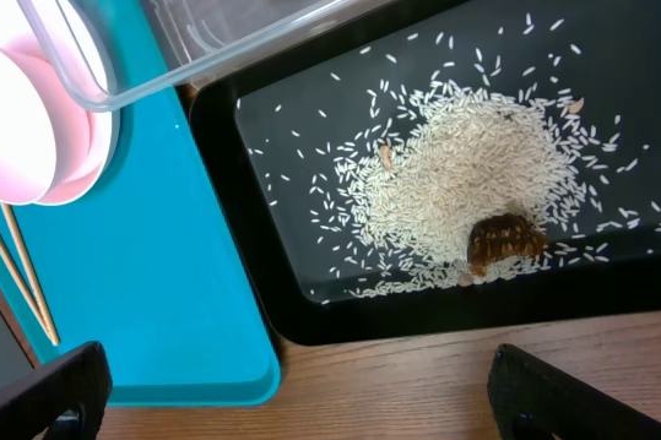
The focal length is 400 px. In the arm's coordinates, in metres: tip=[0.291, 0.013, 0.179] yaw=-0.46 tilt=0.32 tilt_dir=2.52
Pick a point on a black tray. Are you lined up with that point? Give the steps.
Black tray: pixel (628, 286)
Going straight down, the gripper lands at: (386, 174)
Offset right in the picture ≈ 0.139 m
Offset up in the picture ≈ -0.047 m
Picture right, in the arm's axes = (cos(yaw), sin(yaw)) = (cos(-0.46), sin(-0.46)) = (0.896, -0.444)
Picture up, in the arm's axes = (-sin(yaw), cos(yaw)) = (0.444, 0.896)
Move = offset right × picture right + offset up × picture up = 0.139 × (0.896, -0.444) + (-0.047) × (0.444, 0.896) = (0.104, -0.104) m
Target = tip + move = (0.291, 0.013) + (0.104, -0.104) = (0.395, -0.091) m
Distance to move = √(0.104² + (-0.104)²) = 0.147 m
Lined up (within 0.02 m)? 0.147 ≥ 0.02, so no
